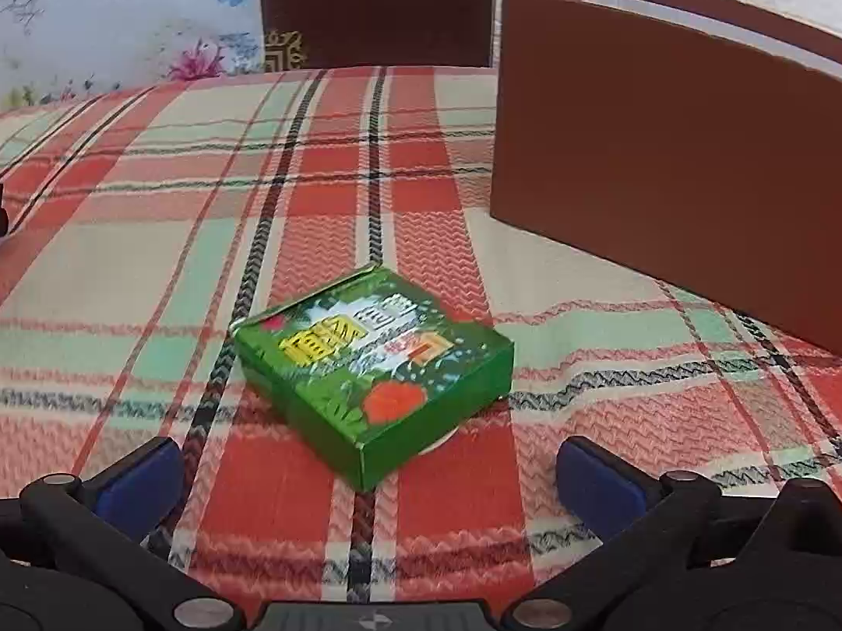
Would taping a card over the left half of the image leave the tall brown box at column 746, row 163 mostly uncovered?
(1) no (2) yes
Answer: (2) yes
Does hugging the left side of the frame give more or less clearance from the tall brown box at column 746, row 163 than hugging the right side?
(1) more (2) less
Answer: (1) more
